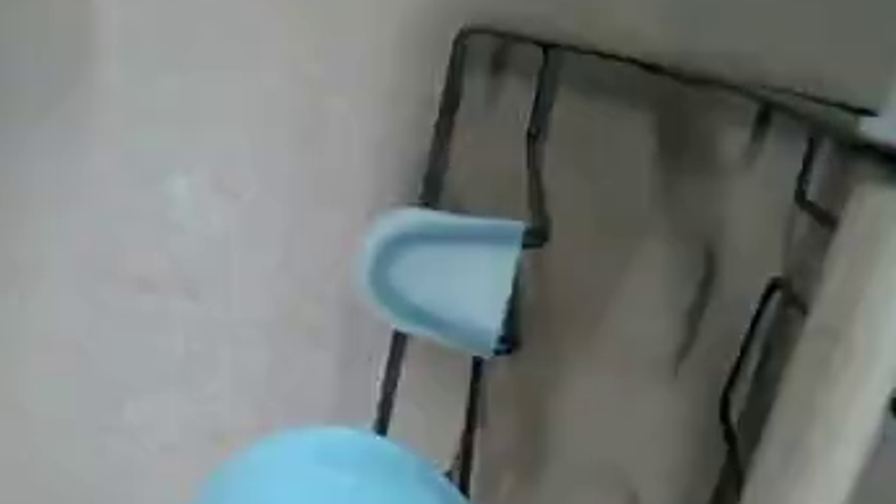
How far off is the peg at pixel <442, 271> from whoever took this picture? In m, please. Approximately 0.153m
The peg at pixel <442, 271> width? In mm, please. Approximately 24mm
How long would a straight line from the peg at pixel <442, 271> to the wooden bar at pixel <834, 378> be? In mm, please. Approximately 57mm
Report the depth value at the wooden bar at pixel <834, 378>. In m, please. Approximately 0.126m
